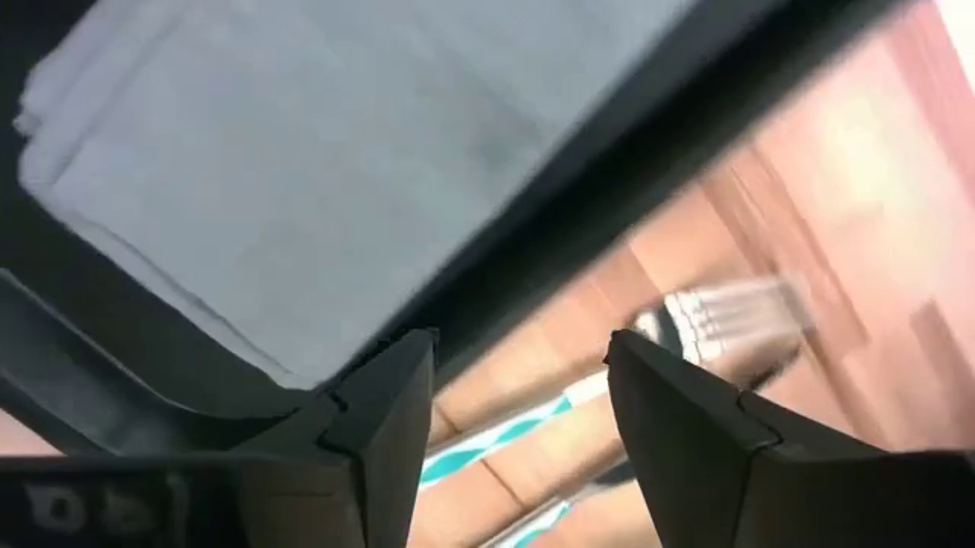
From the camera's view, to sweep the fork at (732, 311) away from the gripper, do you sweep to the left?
no

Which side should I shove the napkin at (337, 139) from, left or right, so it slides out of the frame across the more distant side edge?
left

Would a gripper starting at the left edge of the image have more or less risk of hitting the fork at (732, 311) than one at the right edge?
less

